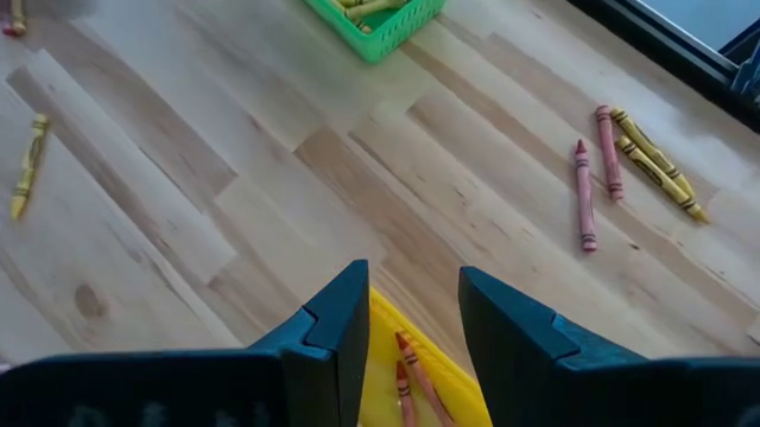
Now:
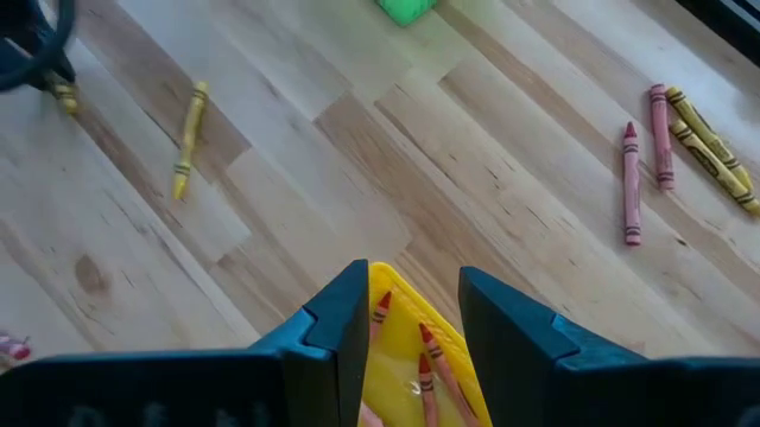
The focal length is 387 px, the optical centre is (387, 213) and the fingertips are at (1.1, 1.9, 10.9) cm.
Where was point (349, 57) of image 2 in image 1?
[324, 92]
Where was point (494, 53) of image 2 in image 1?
[454, 84]
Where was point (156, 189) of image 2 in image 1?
[149, 218]
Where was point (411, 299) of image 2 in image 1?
[386, 310]
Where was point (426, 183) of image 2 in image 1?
[398, 202]
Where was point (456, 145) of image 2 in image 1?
[423, 167]
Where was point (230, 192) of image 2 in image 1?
[219, 218]
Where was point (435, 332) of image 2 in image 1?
[410, 340]
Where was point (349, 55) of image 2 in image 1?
[324, 90]
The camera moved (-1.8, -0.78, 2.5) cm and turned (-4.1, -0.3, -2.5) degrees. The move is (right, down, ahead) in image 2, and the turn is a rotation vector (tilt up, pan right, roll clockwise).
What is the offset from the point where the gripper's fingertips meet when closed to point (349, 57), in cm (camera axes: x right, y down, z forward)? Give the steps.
Same point in image 1: (324, 92)
Lens distortion: small, but the parallax is too slight for a reliable depth
Estimated depth ≈ 30.4 cm
Right of the camera = (x - centre x) · depth / focal length = (349 - 387) · 30.4 / 387 = -3.0 cm
Down from the camera = (y - centre y) · depth / focal length = (57 - 213) · 30.4 / 387 = -12.3 cm
Offset = (right, down, depth) - fingertips = (-3.0, -12.3, 30.4) - (1.1, 1.9, 10.9) = (-4.1, -14.2, 19.5) cm
Between the fingers? no
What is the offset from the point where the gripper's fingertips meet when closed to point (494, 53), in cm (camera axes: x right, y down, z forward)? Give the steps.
Same point in image 1: (454, 84)
Lens distortion: small
Without the rotation = (454, 84) rotated by (4.1, 0.3, 2.5) degrees = (464, 56)
Disparity in x = 464 - 494 = -30 px
Pixels from centre = 464 - 387 = 77 px
Depth = (focal length · move right - pixels from centre · move ahead) / disparity = (387 · (-1.8) - 77 · 2.5) / (-30) = (-696.6 - 192.5) / (-30) = -889.1 / (-30) = 29.6 cm
Right of the camera = (x - centre x) · depth / focal length = (494 - 387) · 29.6 / 387 = 8.2 cm
Down from the camera = (y - centre y) · depth / focal length = (53 - 213) · 29.6 / 387 = -12.2 cm
Offset = (right, down, depth) - fingertips = (8.2, -12.2, 29.6) - (1.1, 1.9, 10.9) = (7.1, -14.1, 18.7) cm
Between the fingers? no
